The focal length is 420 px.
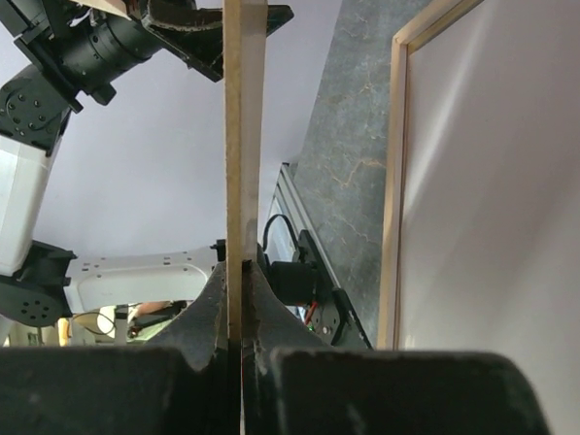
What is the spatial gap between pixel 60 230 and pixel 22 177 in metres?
0.47

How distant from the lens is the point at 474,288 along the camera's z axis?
0.33 meters

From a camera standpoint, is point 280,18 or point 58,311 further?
point 58,311

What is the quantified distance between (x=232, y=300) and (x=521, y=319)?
253 millimetres

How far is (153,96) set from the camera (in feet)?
2.36

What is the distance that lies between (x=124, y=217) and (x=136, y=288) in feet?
1.18

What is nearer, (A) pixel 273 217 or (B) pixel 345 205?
(B) pixel 345 205

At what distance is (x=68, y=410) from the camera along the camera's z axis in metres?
0.03

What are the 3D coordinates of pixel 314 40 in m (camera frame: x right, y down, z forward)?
(0.039, -0.299, 0.718)

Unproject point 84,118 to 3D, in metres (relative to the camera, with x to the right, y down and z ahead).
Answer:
(-0.367, -0.176, 0.713)

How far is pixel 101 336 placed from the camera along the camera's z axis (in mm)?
930

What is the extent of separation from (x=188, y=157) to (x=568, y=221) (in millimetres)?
653

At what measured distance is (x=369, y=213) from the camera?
0.49 metres

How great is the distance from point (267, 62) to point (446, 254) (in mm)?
497

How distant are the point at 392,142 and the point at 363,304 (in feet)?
0.60

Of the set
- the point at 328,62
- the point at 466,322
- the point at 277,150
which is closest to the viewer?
the point at 466,322

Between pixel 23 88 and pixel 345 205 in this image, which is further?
pixel 345 205

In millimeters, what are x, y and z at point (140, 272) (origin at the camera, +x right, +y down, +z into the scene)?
(-190, 70, 516)

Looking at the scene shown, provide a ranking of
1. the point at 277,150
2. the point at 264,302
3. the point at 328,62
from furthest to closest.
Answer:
the point at 277,150, the point at 328,62, the point at 264,302

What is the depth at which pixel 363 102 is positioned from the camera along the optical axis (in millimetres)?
533

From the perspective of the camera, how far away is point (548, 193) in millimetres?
278

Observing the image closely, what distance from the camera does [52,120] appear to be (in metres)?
0.39

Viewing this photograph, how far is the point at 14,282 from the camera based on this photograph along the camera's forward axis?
458mm
